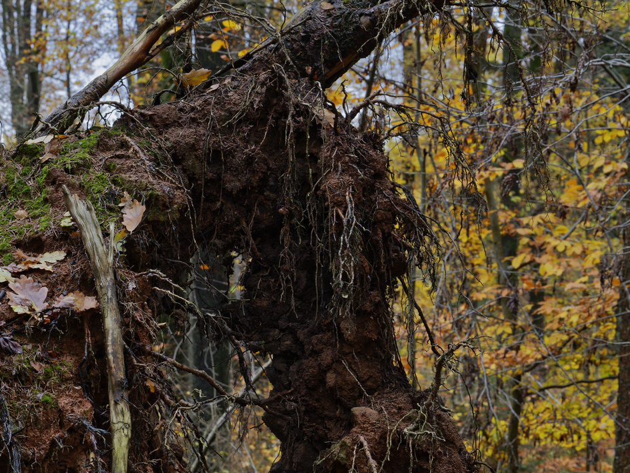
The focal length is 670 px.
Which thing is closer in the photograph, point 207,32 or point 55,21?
point 207,32

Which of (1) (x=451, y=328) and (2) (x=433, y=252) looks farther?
(1) (x=451, y=328)

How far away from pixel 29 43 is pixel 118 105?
13.7 metres

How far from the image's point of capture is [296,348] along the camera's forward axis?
3.75m

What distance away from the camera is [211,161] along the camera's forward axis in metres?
3.65

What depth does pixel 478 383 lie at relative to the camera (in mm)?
7144

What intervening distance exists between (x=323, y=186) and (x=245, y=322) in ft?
3.12

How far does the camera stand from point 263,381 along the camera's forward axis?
878 cm

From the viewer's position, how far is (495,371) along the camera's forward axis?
7982mm

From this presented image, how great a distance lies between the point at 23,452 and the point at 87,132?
1.72 m

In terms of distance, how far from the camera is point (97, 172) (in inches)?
129

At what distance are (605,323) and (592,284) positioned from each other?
0.54 m

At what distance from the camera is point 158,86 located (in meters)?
6.66

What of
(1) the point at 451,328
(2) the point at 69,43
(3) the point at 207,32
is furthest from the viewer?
(2) the point at 69,43

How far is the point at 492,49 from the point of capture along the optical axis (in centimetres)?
424

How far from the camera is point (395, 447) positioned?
3.35m

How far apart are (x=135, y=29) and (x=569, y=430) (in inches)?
378

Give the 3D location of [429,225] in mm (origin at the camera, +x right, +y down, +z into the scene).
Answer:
(674, -64, 3900)

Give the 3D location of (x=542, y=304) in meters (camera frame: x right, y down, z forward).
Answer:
(3.01, 0.90, 8.83)

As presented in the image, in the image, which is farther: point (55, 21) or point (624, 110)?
point (55, 21)

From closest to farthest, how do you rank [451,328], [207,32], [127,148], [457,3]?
[127,148], [457,3], [451,328], [207,32]

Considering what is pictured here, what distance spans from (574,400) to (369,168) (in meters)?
8.19

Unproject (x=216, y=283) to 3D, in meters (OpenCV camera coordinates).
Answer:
(-1.37, 0.65, 9.27)
